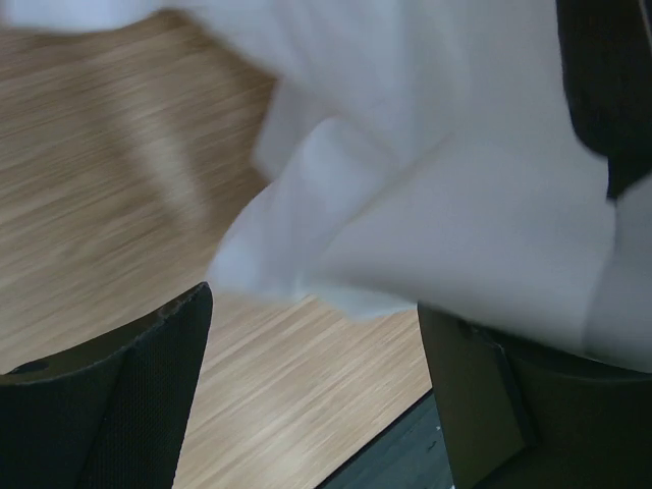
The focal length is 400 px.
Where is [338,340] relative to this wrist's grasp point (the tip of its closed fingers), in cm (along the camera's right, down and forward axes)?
(1.1, 4.1, 10.4)

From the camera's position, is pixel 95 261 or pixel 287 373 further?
pixel 287 373

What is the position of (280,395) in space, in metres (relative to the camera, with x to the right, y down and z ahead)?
(-0.028, 0.090, 0.240)

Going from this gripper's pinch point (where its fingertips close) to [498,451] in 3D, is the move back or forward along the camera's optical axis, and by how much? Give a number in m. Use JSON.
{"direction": "back", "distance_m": 0.064}

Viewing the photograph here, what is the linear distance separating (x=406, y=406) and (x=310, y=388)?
0.309 feet

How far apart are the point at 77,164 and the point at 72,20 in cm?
5.4

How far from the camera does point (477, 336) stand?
9.8cm

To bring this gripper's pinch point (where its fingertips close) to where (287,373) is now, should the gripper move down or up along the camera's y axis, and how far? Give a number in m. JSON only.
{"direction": "down", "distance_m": 0.057}

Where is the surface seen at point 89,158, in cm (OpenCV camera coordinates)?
(-9.9, -3.7, 16.4)

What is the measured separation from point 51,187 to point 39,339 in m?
0.07

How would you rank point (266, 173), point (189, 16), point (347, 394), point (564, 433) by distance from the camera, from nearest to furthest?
point (564, 433) < point (189, 16) < point (266, 173) < point (347, 394)

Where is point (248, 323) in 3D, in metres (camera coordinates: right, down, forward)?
(-0.043, 0.042, 0.218)

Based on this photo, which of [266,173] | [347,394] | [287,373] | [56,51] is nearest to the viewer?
[56,51]

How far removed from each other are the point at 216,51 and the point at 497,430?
0.598ft

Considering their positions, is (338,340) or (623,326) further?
(338,340)

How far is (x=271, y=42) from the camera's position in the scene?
18.3 centimetres

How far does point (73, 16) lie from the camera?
149 mm

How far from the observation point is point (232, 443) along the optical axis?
0.23 m

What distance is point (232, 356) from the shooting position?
0.715ft

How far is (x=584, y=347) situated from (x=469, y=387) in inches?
1.11

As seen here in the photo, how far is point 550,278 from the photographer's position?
0.10 metres

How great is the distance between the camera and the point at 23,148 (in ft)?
0.50

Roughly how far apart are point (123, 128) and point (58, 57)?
0.03 metres

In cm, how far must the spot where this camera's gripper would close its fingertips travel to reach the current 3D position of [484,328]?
6.4

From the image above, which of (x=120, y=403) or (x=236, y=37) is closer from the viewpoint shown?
(x=120, y=403)

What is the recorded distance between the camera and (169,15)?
0.553ft

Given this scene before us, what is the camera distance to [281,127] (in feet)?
0.67
